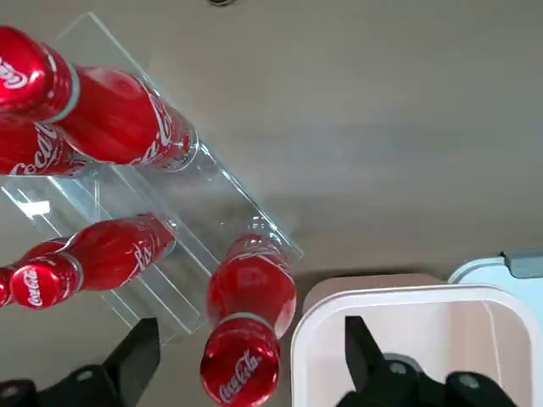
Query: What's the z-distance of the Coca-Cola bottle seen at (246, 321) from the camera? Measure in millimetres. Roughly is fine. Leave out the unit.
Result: 124
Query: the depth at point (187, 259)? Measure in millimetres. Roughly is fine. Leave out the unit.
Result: 446
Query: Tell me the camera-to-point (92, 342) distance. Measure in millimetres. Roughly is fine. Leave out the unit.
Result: 452
